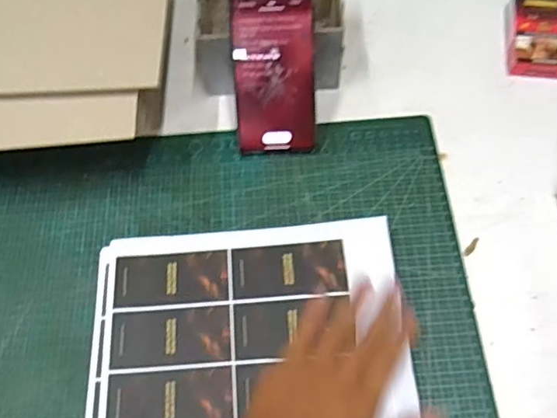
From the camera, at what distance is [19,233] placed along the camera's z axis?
488 mm

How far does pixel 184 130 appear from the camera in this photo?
1.770 feet

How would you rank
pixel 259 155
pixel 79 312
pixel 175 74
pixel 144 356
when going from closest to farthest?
pixel 144 356 < pixel 79 312 < pixel 259 155 < pixel 175 74

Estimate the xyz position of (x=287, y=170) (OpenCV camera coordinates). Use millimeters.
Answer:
(9, -37, 509)

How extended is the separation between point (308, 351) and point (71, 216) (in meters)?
0.259

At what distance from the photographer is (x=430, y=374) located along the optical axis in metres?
0.414

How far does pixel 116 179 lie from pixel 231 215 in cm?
12.0

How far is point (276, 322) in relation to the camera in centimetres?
41.8

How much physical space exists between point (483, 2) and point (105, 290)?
0.501 metres

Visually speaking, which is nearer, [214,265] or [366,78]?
[214,265]

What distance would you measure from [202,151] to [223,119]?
44 mm

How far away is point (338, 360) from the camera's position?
15.26 inches

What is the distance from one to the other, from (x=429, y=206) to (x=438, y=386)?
16.0 centimetres

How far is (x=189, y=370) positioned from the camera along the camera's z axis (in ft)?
1.321

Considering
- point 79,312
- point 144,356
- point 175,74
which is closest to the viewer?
point 144,356

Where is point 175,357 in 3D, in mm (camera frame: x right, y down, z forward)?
(-80, 117, 409)

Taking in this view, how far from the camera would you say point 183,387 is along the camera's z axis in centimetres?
39.8

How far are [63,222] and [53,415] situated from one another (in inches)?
6.76

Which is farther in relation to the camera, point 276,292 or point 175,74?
point 175,74

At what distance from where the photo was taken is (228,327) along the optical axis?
418 mm

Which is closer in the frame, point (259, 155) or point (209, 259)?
point (209, 259)

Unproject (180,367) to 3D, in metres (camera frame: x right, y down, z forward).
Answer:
(-0.076, 0.123, 0.406)

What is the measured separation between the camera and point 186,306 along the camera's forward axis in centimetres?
43.0
